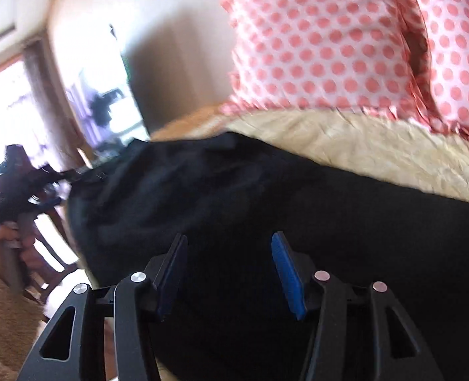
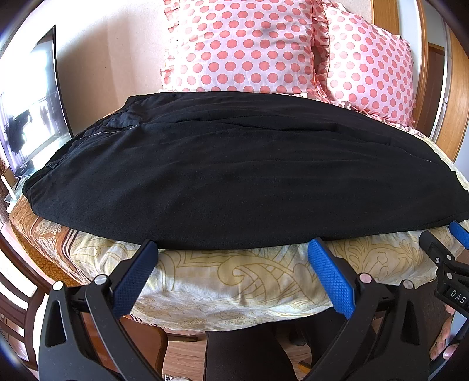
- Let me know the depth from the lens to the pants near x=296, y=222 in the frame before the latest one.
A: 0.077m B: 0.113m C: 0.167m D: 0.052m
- C
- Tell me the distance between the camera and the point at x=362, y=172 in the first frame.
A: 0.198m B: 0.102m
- A
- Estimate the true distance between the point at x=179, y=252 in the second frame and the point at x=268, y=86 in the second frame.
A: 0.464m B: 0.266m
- A
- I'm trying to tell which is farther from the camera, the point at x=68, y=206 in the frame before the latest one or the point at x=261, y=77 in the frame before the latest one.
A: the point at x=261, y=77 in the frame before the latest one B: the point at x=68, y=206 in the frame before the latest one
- A
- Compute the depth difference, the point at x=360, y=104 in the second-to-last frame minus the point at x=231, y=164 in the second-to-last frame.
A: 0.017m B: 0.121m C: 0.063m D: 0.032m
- C
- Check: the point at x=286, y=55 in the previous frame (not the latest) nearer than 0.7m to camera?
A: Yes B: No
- A
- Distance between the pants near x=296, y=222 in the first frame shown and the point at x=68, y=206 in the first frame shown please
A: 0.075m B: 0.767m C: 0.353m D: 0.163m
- C
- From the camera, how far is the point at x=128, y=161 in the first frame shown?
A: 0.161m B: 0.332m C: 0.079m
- B
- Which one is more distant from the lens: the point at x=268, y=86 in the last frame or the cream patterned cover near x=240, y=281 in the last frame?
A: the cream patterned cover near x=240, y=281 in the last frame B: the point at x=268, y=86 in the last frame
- B
